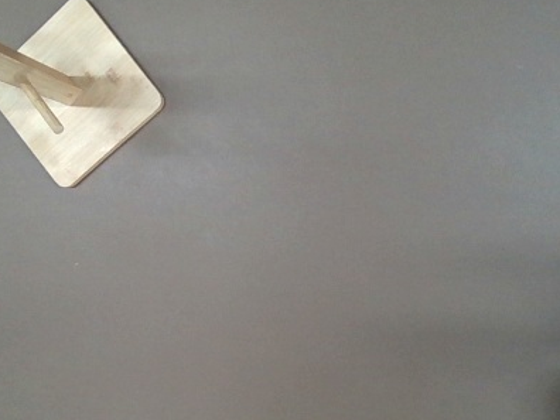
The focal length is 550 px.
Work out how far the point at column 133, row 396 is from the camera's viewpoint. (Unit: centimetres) About 63 cm
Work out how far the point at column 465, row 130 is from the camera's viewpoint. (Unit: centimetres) About 61 cm
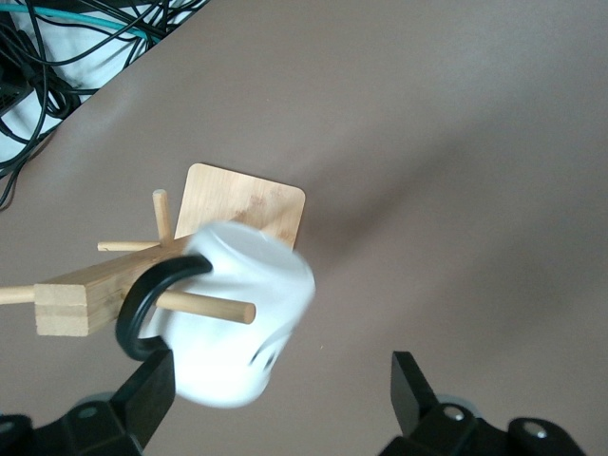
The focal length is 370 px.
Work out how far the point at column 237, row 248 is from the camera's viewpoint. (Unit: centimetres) About 21 cm
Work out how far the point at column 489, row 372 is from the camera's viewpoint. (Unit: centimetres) About 50 cm
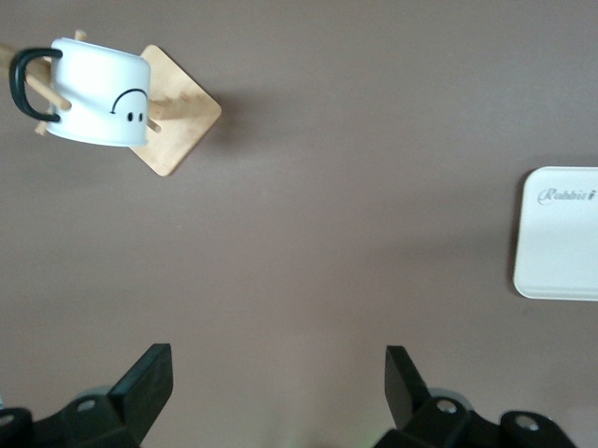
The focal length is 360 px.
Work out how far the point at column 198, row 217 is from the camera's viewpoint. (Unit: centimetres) About 64 cm
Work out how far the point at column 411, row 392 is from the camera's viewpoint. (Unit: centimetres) About 12 cm
